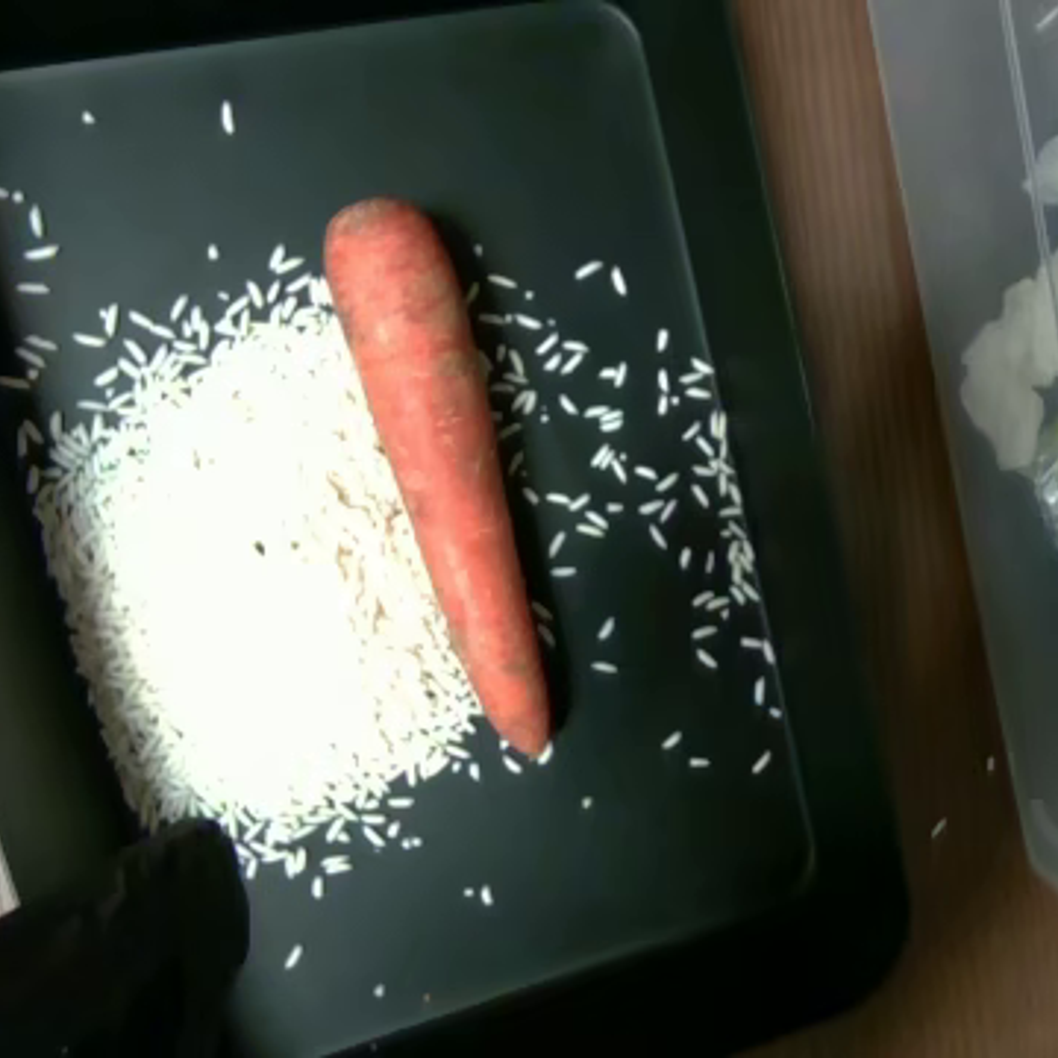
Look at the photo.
Question: Considering the location of the carrot seen at x=389, y=265, what displacement along the camera's left/right, up/down and forward/back would the black tray seen at x=689, y=924 need to reach it?
Answer: 69 millimeters left, 170 millimeters up, 51 millimeters back

Question: Is the carrot wider than 60 millimeters in width?
Answer: Nope

